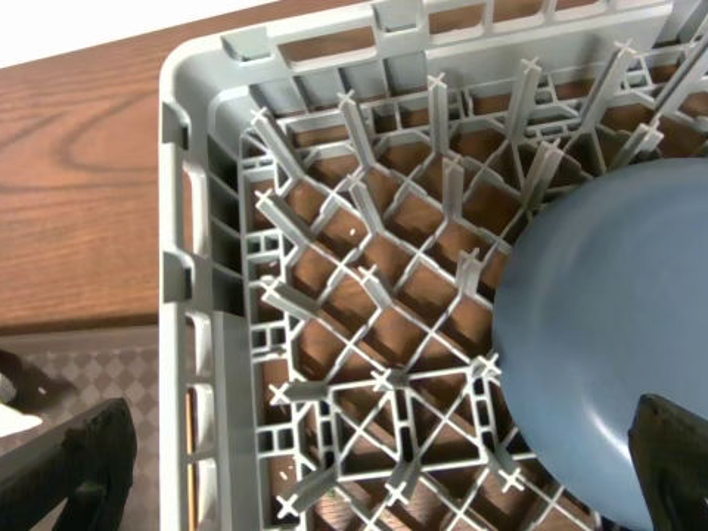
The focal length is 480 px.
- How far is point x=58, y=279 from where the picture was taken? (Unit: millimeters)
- The depth is 391 millimeters.
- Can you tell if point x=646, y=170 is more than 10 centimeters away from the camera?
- yep
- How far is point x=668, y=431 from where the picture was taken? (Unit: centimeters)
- Somewhere near 7.7 centimeters.
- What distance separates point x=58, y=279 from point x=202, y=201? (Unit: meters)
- Approximately 0.166 meters.
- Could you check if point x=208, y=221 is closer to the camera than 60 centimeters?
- yep
